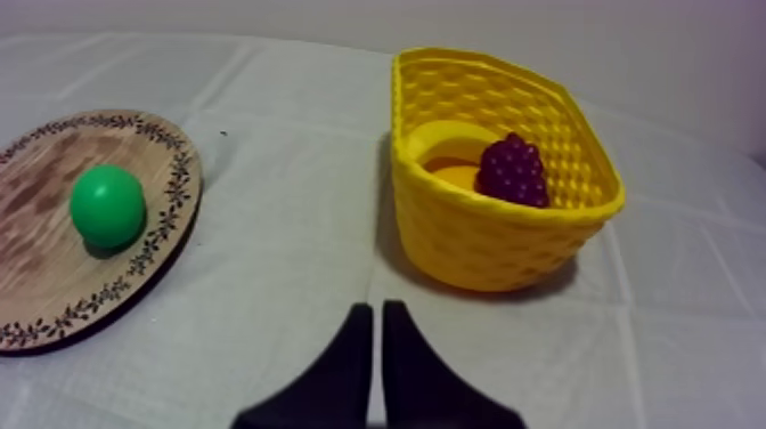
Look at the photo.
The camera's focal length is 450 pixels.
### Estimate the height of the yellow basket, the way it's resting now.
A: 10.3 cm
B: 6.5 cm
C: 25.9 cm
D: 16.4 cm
A

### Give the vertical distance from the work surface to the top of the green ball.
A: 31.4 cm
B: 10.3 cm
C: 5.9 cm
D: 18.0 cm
C

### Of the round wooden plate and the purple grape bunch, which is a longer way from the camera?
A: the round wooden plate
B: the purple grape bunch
B

